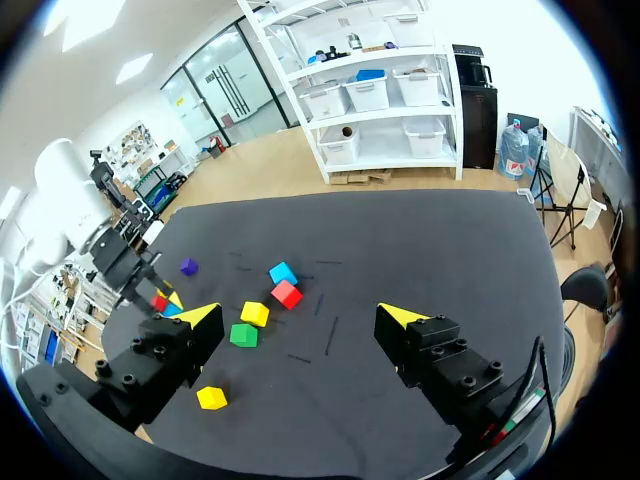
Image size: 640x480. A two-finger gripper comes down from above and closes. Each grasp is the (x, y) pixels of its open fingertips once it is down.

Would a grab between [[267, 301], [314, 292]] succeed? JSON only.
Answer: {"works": true}

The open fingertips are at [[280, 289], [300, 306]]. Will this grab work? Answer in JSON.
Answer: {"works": false, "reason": "blocked"}

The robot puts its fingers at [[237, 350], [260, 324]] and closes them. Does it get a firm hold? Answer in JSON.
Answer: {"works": false, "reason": "blocked"}

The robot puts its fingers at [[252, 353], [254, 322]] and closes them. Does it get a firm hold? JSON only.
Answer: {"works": false, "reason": "blocked"}

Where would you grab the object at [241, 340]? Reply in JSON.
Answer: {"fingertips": [[231, 345], [266, 342]]}

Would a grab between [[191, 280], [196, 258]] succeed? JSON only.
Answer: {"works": true}

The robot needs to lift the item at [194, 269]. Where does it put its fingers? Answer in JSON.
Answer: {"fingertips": [[184, 279], [199, 260]]}

